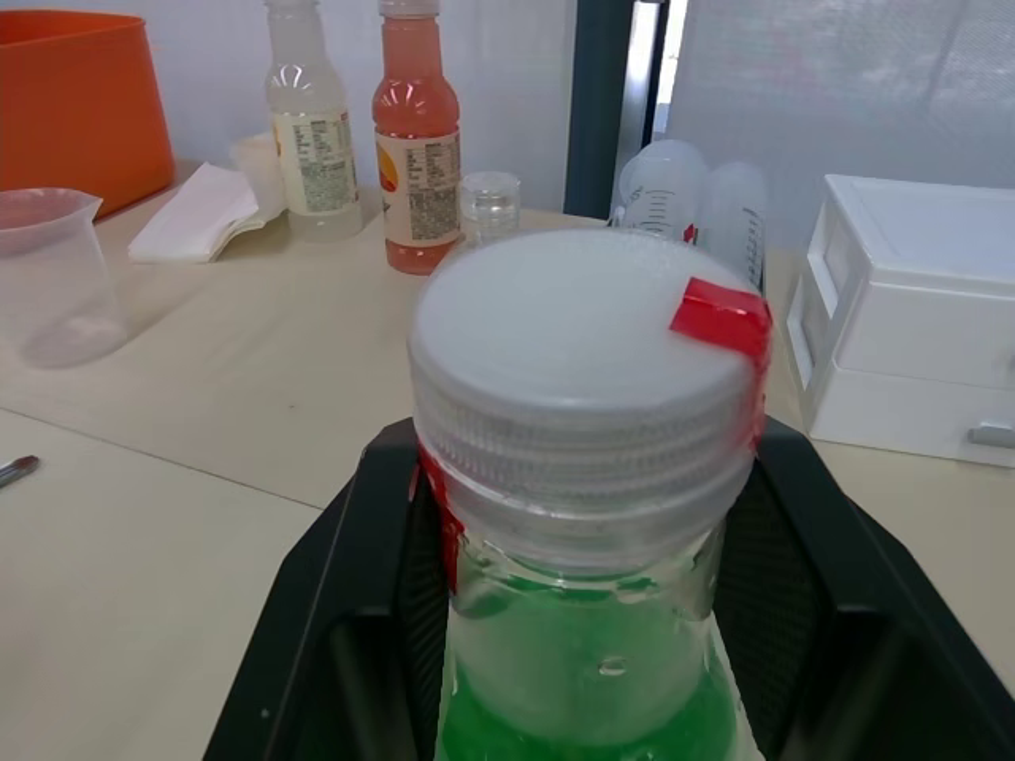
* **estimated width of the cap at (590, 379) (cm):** 3
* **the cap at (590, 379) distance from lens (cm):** 6
